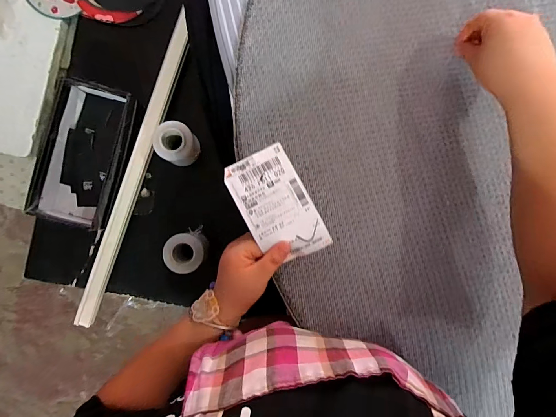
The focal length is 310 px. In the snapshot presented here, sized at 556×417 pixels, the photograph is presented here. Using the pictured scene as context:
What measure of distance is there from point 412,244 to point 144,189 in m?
0.424

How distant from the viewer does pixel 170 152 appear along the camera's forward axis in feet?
1.573

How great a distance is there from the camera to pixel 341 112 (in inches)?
14.22

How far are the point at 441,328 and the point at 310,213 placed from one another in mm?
197

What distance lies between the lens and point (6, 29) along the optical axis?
52.9 centimetres

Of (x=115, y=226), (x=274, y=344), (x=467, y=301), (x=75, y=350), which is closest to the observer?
(x=274, y=344)

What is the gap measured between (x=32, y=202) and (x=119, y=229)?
12.5cm

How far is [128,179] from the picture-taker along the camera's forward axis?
1.626 feet

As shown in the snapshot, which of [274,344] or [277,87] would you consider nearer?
[274,344]

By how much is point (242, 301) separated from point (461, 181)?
290 mm

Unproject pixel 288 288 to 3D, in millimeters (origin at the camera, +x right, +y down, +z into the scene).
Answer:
(12, 92, 356)

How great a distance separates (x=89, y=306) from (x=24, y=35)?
478mm

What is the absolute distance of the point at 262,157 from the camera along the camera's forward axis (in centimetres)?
35.2

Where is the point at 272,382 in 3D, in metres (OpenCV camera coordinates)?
(-0.005, 0.146, 0.260)

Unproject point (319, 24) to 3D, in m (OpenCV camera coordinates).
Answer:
(0.048, -0.214, 0.359)

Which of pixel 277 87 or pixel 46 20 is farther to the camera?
pixel 46 20

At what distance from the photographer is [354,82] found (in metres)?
0.361

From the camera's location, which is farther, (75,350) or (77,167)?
(75,350)

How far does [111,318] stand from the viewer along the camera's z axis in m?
1.242

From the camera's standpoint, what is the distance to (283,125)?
0.358 m

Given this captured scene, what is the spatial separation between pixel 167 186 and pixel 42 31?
0.329 m

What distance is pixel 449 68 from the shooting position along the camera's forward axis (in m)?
0.365

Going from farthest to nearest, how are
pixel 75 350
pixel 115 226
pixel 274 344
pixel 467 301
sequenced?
pixel 75 350 > pixel 115 226 > pixel 467 301 > pixel 274 344
